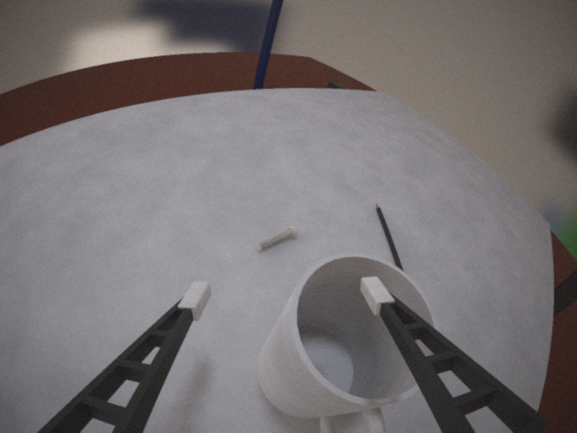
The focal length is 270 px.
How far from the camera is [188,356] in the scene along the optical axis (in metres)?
0.183

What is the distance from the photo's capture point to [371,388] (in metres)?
0.152

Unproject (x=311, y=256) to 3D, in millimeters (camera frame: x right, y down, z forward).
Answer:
(25, 43, 288)

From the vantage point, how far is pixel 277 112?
1.757 ft

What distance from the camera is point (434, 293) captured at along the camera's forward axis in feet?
0.948

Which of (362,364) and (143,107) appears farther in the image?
(143,107)

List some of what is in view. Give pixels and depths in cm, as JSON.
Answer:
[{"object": "pencil", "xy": [389, 238], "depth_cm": 33.0}, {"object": "mug", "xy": [340, 345], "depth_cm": 21.7}, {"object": "bolt", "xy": [278, 238], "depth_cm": 28.2}]

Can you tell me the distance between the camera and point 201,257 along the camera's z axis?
0.826 ft

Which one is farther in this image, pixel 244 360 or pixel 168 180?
pixel 168 180

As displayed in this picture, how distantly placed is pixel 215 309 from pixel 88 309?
120 mm

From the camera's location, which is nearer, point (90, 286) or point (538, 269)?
point (90, 286)

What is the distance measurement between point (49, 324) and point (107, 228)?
4.84 inches

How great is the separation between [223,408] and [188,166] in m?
0.296

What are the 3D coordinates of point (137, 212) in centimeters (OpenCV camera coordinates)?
(-17.2, -0.4, 26.8)

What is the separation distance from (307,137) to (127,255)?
14.61 inches

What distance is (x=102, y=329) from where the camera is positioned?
17.2 cm

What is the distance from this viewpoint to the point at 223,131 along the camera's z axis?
43.1cm

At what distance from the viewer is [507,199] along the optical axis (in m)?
0.594
